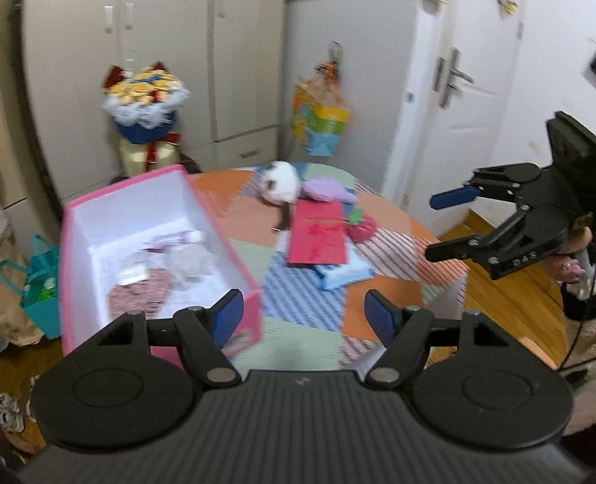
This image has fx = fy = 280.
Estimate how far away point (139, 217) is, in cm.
41.8
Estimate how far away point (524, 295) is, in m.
1.213
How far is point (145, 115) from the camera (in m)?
0.617
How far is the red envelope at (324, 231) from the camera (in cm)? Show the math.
Real size ~ 9.2 cm
Edge pixels: (290, 231), (346, 231)
Size in pixels = 346 - 290 = 56 px
Depth = focal length * real size / size in pixels = 280 * 9.2 / 56 = 46.0 cm
